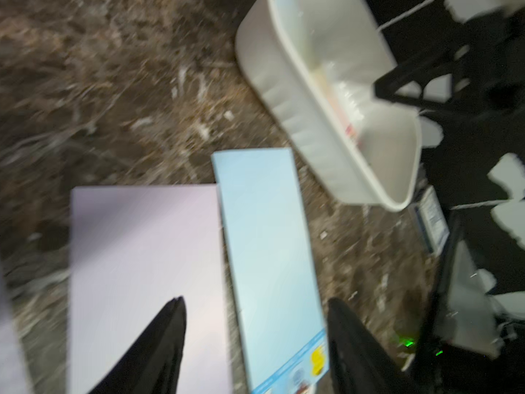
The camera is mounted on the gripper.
To get my fingers lined up with the lilac sheet at (141, 252), which way and how far do I move sideways? -> left by 70 millimetres
To get my fingers lined up with the white storage box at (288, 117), which way and how far do I move sideways? -> right by 37 millimetres
To get my fingers lined up with the small card pack, which way and how far do I move sideways? -> right by 305 millimetres
To get my fingers lined up with the pale blue sheet at (266, 245), which way and how far do I move sideways? -> right by 14 millimetres
How far must the jaws travel forward to reach the level of the white storage box? -> 170 millimetres
How far must the end effector move forward until its tips are level with the pale blue sheet at (266, 245)? -> 105 millimetres
fingertips to the small card pack, forward component along the gripper's axis only? -> 271 millimetres
